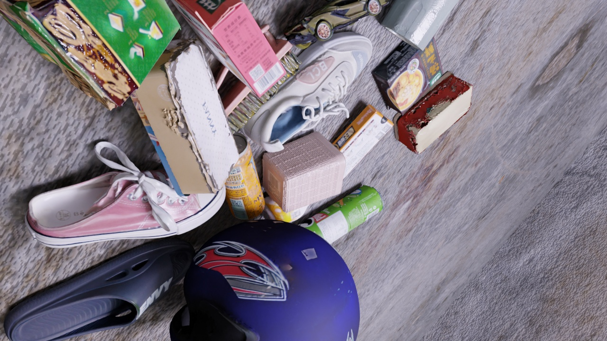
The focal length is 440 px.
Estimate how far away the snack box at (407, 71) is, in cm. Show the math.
Edge pixels: (382, 95), (436, 45)
Actual size parallel to the image plane ≈ 13.3 cm
Size in the image = √((436 − 382)² + (95 − 45)²) = 74 px
Distance = focal length × actual size / size in the image = 440 × 13.3 / 74 = 79.1 cm
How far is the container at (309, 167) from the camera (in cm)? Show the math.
Edge pixels: (265, 189), (343, 155)
Actual size parallel to the image plane ≈ 14.2 cm
Size in the image = √((343 − 265)² + (189 − 155)²) = 85 px
Distance = focal length × actual size / size in the image = 440 × 14.2 / 85 = 73.5 cm
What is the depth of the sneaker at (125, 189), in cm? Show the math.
Edge pixels: (26, 211), (225, 191)
Actual size parallel to the image plane ≈ 24.4 cm
Size in the image = √((225 − 26)² + (211 − 191)²) = 200 px
Distance = focal length × actual size / size in the image = 440 × 24.4 / 200 = 53.7 cm
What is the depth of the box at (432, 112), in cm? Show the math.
Edge pixels: (400, 142), (467, 82)
Actual size parallel to the image plane ≈ 18.6 cm
Size in the image = √((467 − 400)² + (142 − 82)²) = 90 px
Distance = focal length × actual size / size in the image = 440 × 18.6 / 90 = 90.9 cm
